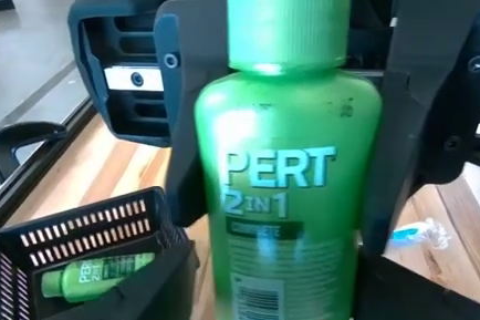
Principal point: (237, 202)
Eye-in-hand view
Question: Give the green Pert bottle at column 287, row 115's coordinates in the camera frame, in millimeters, with axes x right, y down, z forward.
Answer: (10, -17, 72)

